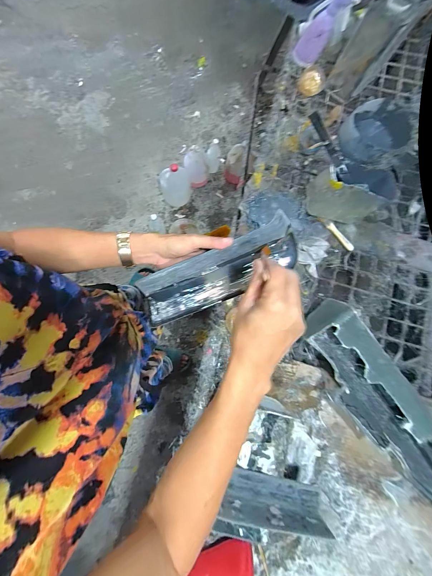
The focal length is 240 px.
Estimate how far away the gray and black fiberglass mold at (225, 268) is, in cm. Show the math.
Endpoints: (147, 306), (294, 234)
Real span ~ 26.1 cm
Span in the image = sqrt((294 - 147)**2 + (306 - 234)**2) = 164 px
Depth = focal length * real span / span in the image = 240 * 26.1 / 164 = 38.2 cm
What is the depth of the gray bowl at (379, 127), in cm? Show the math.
Endpoints: (338, 132), (411, 131)
Real span ~ 22.8 cm
Span in the image = sqrt((411 - 338)**2 + (132 - 131)**2) = 73 px
Depth = focal length * real span / span in the image = 240 * 22.8 / 73 = 75.0 cm
